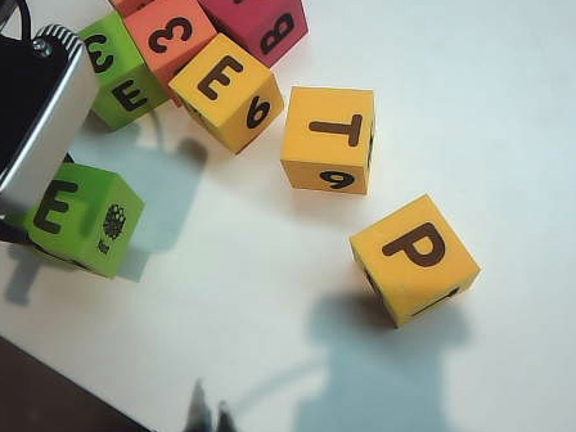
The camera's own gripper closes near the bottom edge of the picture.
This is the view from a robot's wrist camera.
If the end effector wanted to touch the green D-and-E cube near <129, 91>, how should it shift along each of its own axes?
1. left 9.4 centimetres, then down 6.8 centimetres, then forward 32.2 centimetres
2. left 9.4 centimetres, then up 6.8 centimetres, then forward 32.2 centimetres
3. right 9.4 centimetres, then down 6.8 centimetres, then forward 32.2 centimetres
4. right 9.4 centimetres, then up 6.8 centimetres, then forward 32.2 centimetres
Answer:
1.
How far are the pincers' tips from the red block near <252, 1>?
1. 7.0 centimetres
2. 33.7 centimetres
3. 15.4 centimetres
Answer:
2.
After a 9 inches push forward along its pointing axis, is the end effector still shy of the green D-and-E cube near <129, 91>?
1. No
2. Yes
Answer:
2.
